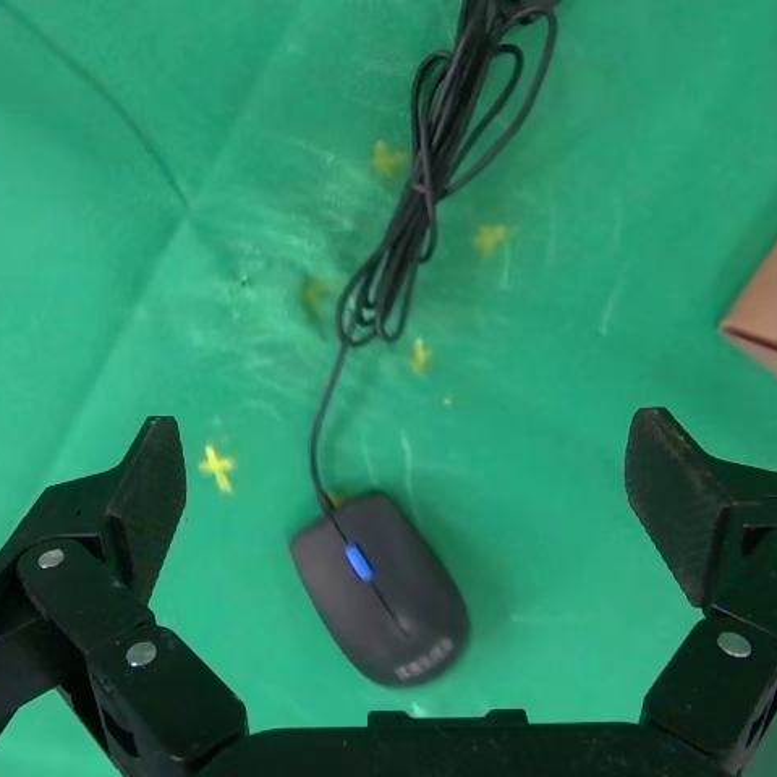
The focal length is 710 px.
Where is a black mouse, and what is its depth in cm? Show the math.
Position in the image: (376, 575)
Edge pixels: (330, 628), (438, 558)
Apparent size = √((438 - 330)² + (628 - 558)²) = 129 px
Actual size ≈ 6.0 cm
Depth = focal length × actual size / apparent size = 710 × 6.0 / 129 = 33.0 cm
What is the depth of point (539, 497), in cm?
35.2
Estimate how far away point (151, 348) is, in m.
0.286
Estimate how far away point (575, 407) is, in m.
0.338
